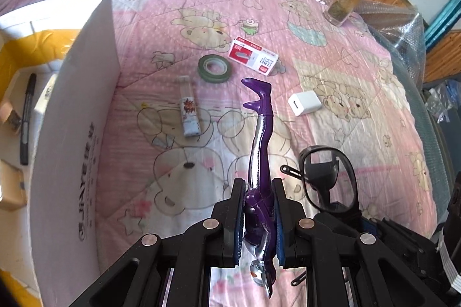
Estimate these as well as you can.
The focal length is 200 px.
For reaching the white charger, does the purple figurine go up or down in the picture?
Up.
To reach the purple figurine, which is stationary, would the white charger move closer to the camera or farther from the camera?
Closer.
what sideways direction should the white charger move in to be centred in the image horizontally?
Left.
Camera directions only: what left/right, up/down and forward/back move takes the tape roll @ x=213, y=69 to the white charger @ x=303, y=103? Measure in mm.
127 millimeters to the right, 45 millimeters down, 18 millimeters forward.
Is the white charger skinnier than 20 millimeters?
No.
